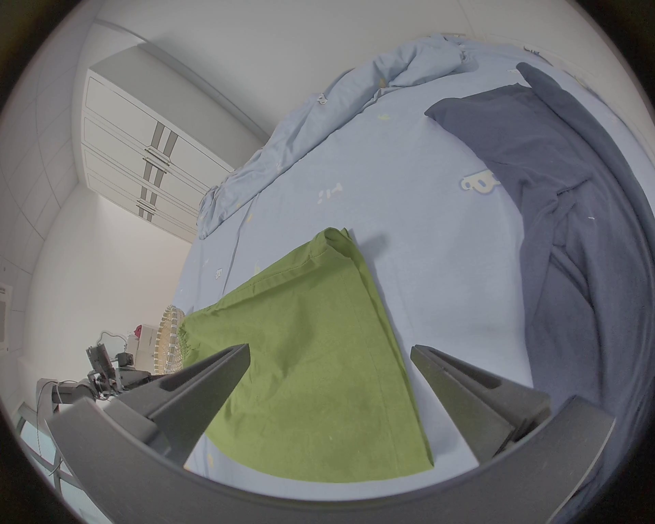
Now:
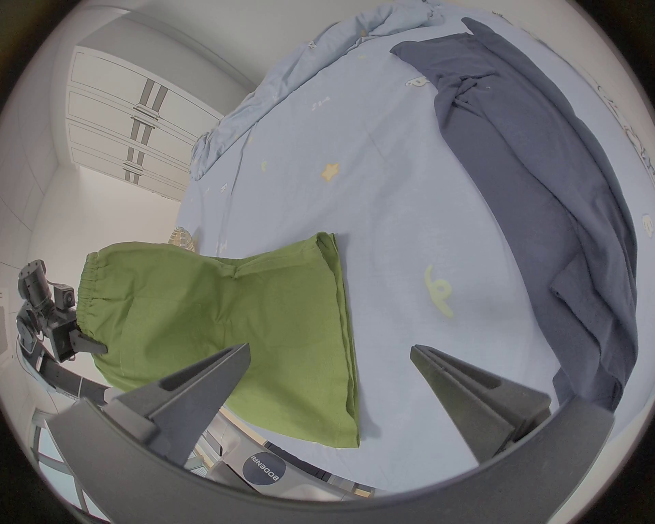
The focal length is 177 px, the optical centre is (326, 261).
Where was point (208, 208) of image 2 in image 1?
[203, 292]
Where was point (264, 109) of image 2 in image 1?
[267, 178]
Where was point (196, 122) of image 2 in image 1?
[207, 172]
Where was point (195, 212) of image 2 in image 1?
[193, 283]
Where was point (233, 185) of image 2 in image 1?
[225, 279]
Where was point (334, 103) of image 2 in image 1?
[348, 201]
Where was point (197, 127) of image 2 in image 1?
[208, 178]
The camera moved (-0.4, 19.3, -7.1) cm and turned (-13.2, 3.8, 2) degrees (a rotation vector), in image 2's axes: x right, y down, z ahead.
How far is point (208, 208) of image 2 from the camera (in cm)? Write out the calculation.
Same point in image 1: (203, 292)
Lens distortion: too large to triangulate
Depth by eye ≈ 56.1 cm
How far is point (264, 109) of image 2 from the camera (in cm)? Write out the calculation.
Same point in image 1: (267, 178)
Lens distortion: too large to triangulate
Depth by eye ≈ 50.7 cm
